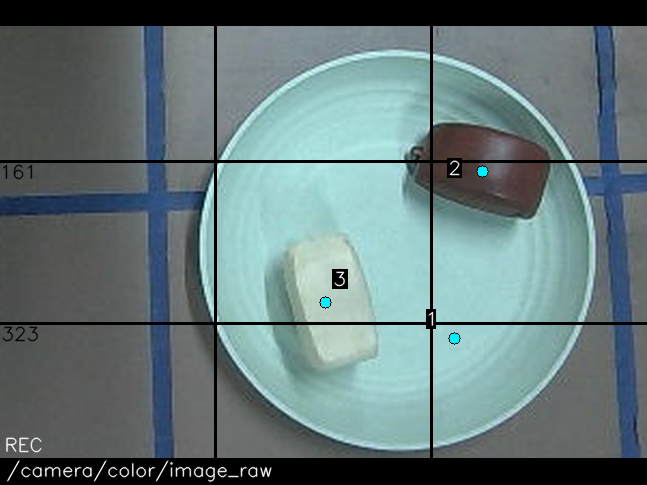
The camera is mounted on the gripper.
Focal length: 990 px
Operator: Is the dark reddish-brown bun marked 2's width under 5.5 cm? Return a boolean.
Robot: True
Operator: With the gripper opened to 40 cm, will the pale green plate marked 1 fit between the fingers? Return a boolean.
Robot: True
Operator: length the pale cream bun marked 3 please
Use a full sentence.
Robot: In the real world, the longest dimension of the pale cream bun marked 3 is about 6.2 cm.
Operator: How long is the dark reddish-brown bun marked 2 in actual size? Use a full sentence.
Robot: Lengthwise, the dark reddish-brown bun marked 2 comes in at around 6.8 cm.
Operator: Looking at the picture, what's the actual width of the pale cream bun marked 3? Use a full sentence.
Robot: To fit around the pale cream bun marked 3, the fingers should spread 3.8 cm.
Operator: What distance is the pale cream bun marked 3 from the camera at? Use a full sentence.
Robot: Judging by eye, the pale cream bun marked 3 is 47.2 cm from the camera.
